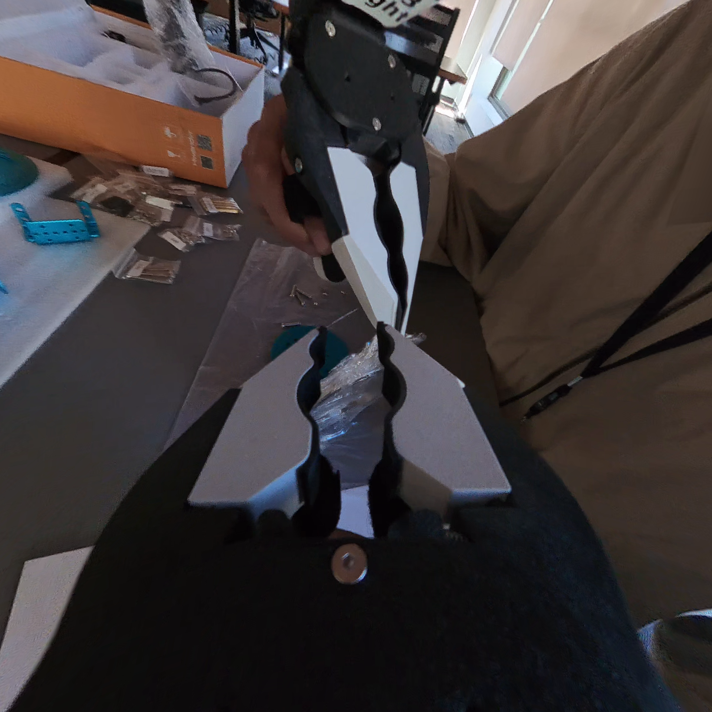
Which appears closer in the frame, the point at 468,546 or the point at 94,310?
the point at 468,546

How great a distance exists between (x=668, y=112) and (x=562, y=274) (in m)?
0.155

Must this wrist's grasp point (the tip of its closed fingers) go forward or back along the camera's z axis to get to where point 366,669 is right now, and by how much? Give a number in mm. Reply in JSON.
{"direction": "back", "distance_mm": 113}

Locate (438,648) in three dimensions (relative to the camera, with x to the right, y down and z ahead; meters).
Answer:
(0.011, 0.040, 0.041)

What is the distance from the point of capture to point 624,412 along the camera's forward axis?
0.896 feet

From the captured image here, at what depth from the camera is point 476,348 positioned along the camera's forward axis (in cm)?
39.0

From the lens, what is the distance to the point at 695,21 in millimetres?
263

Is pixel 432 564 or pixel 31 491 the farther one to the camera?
pixel 31 491

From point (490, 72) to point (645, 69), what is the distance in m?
5.484

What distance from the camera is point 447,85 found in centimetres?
477.4

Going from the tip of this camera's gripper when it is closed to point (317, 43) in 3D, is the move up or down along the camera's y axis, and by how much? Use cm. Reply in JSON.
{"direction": "up", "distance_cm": 12.7}

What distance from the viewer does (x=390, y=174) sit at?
16.5 cm

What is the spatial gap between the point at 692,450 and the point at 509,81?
16.654ft

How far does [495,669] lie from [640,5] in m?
3.622

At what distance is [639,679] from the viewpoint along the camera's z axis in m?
0.041

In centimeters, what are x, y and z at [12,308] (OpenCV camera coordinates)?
(-28.8, -4.0, 25.0)

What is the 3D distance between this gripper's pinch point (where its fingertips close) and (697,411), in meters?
0.280

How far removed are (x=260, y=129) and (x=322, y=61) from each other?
0.173 feet

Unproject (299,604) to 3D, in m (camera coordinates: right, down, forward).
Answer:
(-0.008, 0.037, 0.045)

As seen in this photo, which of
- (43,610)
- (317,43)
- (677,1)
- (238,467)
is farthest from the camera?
(677,1)

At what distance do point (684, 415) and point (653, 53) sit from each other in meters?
0.338

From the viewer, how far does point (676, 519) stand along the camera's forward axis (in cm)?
23.0

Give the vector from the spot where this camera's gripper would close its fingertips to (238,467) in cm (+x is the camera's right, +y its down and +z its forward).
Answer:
(-2.7, 4.0, -8.3)

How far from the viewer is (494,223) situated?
0.418m

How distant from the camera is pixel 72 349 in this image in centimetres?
24.7

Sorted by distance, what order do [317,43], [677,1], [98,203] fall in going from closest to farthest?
[317,43], [98,203], [677,1]
